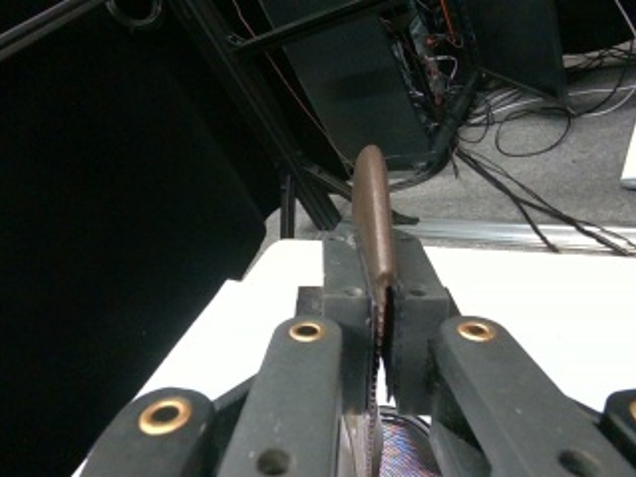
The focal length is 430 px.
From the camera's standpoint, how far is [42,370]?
1.046 meters

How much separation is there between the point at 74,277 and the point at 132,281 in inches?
6.03

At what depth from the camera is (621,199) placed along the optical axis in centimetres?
114.6

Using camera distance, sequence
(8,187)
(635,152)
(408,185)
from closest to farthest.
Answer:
(8,187)
(635,152)
(408,185)

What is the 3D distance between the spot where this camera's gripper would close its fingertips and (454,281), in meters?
0.324

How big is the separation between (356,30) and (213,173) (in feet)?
2.083

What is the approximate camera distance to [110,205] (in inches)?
45.39

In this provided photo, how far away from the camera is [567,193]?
1247 millimetres

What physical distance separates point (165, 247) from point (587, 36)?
5.316ft

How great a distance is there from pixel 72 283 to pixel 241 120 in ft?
2.337

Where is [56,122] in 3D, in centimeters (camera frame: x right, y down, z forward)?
(-61.9, -27.6, 103.5)

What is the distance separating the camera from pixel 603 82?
1539 millimetres

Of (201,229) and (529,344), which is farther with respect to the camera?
(201,229)

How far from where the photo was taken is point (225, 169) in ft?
4.797

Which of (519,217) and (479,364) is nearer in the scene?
(479,364)

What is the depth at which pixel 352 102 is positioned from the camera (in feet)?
4.872

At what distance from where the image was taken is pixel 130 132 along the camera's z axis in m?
1.181

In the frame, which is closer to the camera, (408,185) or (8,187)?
(8,187)

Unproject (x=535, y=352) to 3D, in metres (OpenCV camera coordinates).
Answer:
(0.157, 0.082, 0.305)

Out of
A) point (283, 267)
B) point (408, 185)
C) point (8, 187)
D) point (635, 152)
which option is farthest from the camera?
point (408, 185)

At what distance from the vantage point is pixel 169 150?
4.225 ft

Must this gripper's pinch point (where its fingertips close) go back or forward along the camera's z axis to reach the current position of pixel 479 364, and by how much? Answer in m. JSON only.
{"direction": "back", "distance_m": 0.048}

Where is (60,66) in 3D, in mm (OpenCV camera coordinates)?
(-606, -405, 1027)

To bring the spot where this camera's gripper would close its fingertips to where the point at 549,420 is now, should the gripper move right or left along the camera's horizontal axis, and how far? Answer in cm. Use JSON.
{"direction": "right", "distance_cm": 1.7}

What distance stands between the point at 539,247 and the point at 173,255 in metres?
1.052

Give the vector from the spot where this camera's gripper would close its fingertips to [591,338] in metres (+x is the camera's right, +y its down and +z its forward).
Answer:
(0.178, 0.062, 0.181)

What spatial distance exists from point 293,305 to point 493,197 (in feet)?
3.620
